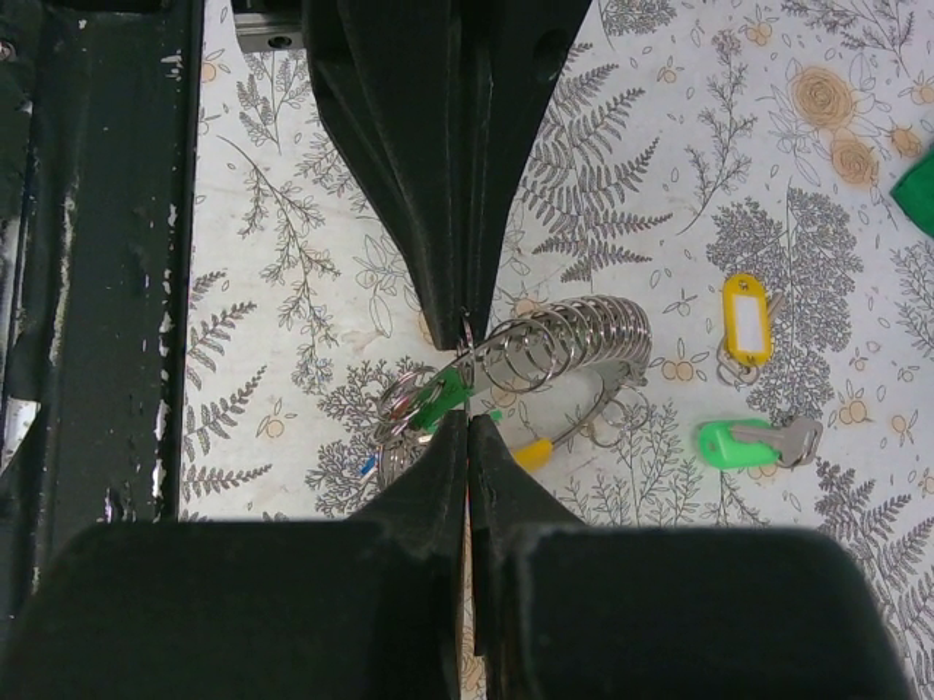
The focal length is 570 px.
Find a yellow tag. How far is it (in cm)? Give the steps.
Position in the image: (745, 292)
Edge pixels: (742, 273), (751, 366)
Size in the image = √((751 − 742)² + (366 − 273)²) = 93 px
Physical size ≈ 4.8 cm
Depth = focal length × physical size / size in the image = 570 × 4.8 / 93 = 29.4 cm
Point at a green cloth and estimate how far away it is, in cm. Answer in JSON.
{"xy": [912, 193], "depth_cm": 30.9}
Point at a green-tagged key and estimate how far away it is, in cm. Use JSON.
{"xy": [724, 452], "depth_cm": 25.9}
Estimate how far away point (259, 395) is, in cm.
24.5
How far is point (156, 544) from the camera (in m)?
0.033
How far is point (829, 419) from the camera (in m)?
0.283
